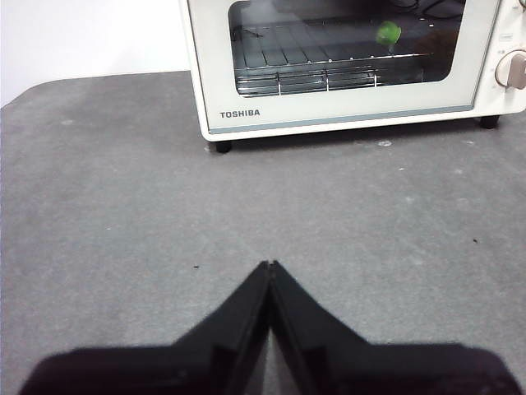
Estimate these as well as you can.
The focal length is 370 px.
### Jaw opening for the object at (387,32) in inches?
Around 0.9 inches across.

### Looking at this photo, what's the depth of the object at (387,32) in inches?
Roughly 14.4 inches from the viewpoint.

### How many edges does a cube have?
12 edges

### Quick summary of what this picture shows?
A white toaster oven sits at the back of a mottled grey surface, with dark gripper fingers blurred in the foreground.

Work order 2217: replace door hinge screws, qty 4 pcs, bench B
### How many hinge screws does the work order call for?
It calls for 4 pcs.

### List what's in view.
A toaster oven with a wire rack and a knob, a small green item at its glass door, a grey surface and dark gripper fingers.

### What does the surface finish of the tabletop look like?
It's mottled grey with small dark specks and a few pale scuffs.

